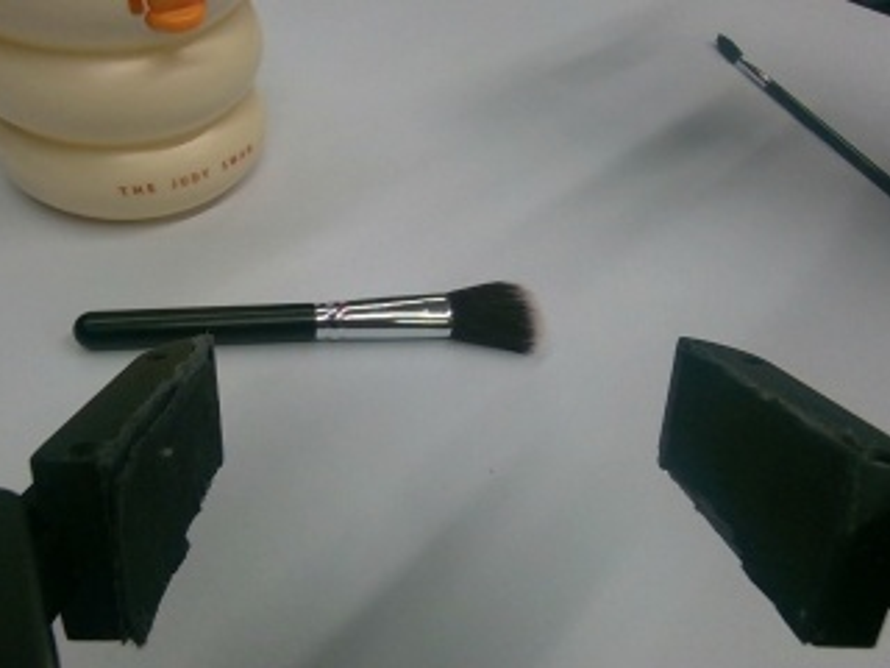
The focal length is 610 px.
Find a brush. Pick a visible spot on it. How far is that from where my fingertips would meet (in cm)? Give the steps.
Where the fingertips would meet: at (441, 374), depth ~ 11.4 cm
Brush: at (482, 313), depth ~ 20.9 cm
Forward = object depth - fingertip depth = 20.9 - 11.4 = 9.5 cm
Right of the fingertips ~ 2.2 cm
Down from the fingertips ~ -1.5 cm
Total distance = sqrt(forward**2 + right**2 + down**2) = sqrt(9.5**2 + 2.2**2 + (-1.5)**2) = 9.9 cm
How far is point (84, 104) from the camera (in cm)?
18.4
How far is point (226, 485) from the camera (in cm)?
16.9
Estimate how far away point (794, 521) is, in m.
0.070
